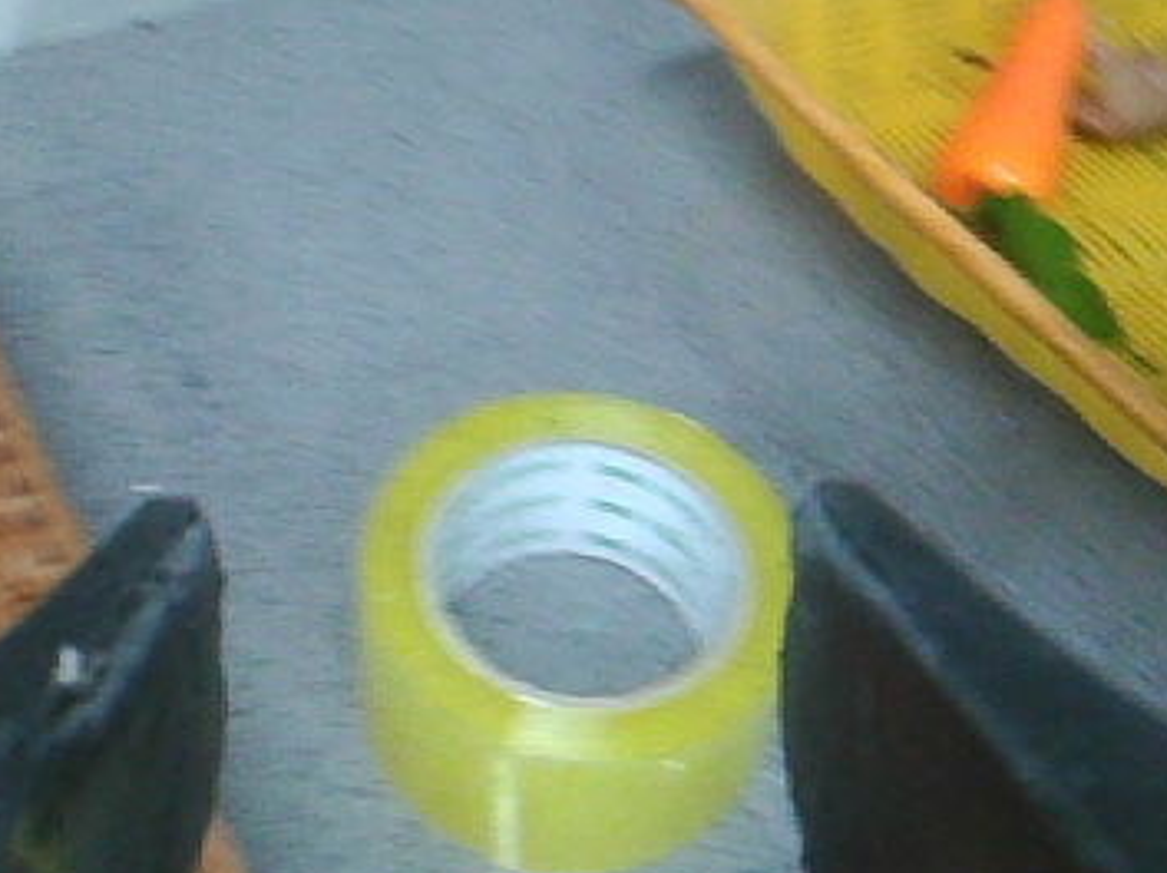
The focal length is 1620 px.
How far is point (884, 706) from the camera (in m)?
0.092
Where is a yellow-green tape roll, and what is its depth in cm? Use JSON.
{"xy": [553, 782], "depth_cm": 36.8}
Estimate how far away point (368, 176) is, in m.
0.569
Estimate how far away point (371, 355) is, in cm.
50.8
